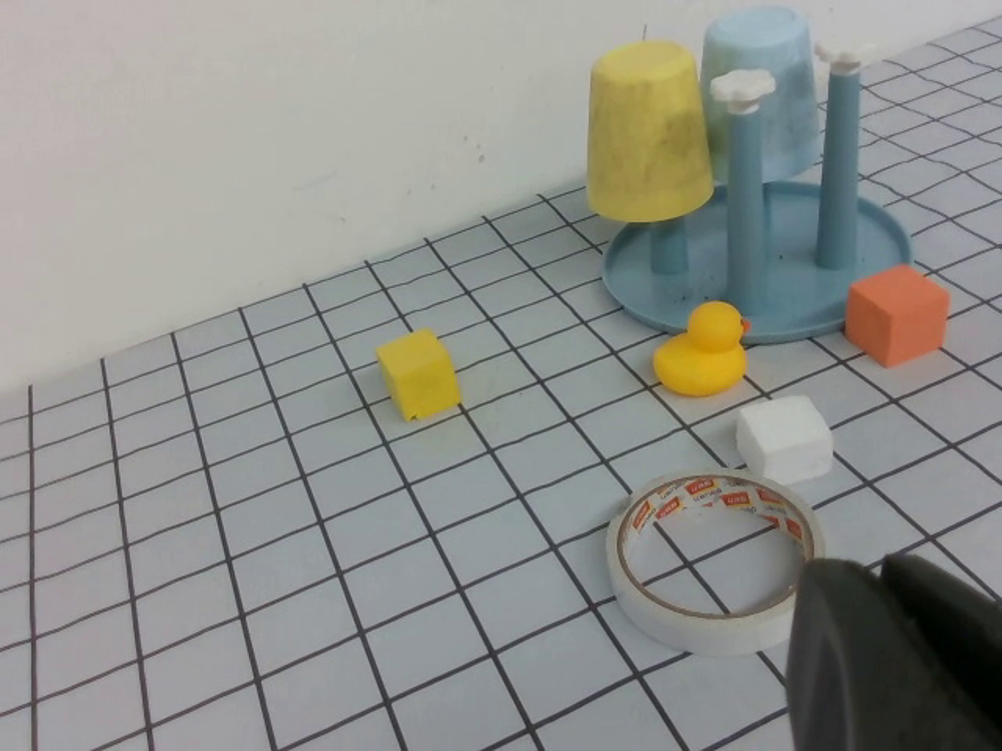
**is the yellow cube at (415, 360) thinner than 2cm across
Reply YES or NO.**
NO.

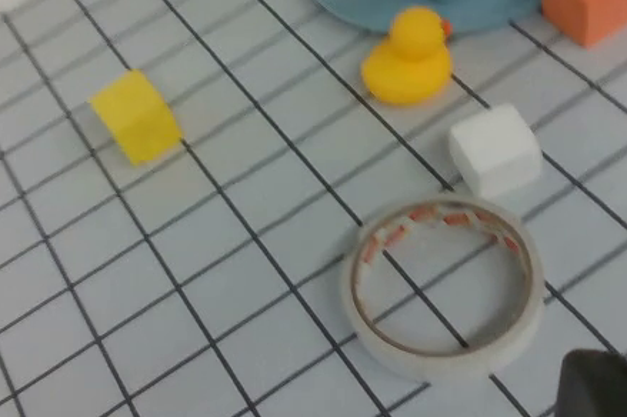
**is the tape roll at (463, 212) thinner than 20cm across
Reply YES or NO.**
YES.

